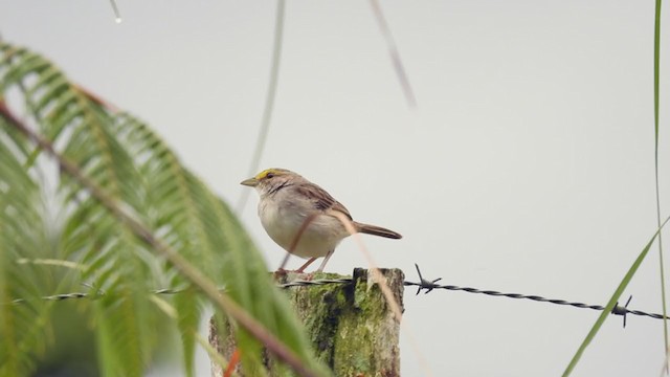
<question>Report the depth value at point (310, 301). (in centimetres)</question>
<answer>78.0 centimetres</answer>
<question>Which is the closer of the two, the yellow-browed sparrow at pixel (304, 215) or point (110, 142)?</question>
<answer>point (110, 142)</answer>
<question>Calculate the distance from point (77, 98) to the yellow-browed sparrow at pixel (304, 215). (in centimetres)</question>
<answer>65.0 centimetres</answer>
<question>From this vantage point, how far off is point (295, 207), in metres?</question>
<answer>1.169 metres</answer>
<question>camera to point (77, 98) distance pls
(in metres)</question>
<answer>0.516 metres</answer>
